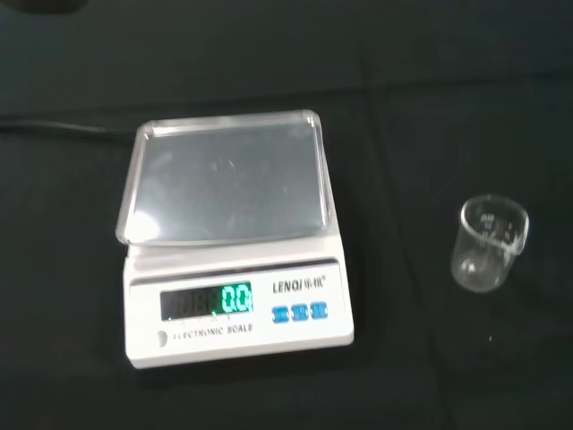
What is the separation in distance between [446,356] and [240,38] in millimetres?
533

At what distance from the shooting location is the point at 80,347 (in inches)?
18.84

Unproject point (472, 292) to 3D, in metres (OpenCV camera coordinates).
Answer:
(0.164, 0.069, 0.493)

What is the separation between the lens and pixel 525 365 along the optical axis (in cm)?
44.7

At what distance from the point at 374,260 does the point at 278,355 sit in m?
0.13

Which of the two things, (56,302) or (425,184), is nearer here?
(56,302)

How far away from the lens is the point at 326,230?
473 mm

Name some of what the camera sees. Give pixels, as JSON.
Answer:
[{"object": "beaker", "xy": [491, 243]}]

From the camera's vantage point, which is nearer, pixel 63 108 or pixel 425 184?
pixel 425 184

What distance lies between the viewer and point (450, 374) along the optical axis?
444mm

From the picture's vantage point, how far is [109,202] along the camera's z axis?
587 mm

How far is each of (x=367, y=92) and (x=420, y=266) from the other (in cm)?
26.9

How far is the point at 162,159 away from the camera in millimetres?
528

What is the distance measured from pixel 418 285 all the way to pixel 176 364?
0.734ft

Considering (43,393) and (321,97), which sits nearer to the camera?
(43,393)

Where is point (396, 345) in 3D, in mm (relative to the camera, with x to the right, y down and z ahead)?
(90, 109, 463)

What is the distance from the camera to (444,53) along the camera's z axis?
0.74 meters

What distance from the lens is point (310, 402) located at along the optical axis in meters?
0.44
